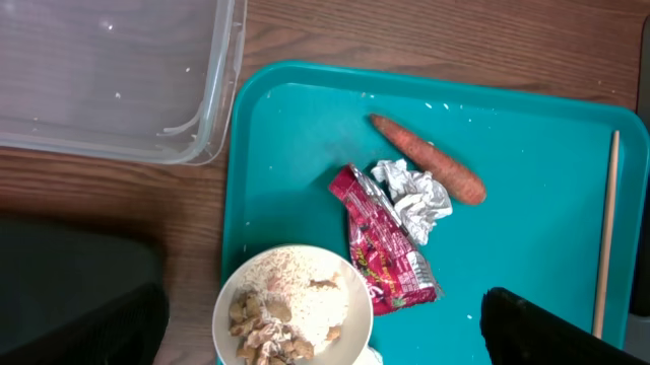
If the gripper's fingertips can travel only 350 millimeters, is the crumpled silvery scrap out of reach?
A: Yes B: No

B

As seen in the frame, on which horizontal side of the fingertips is the bowl at pixel <295, 310>?
A: right B: left

B

If someone slid the bowl at pixel <295, 310> over to the crumpled silvery scrap, would it travel up or down in the frame?
A: down B: up

B

Is 60 millimeters forward too far, in the sense that the gripper's fingertips would go past the bowl at pixel <295, 310>?
A: Yes B: No

B

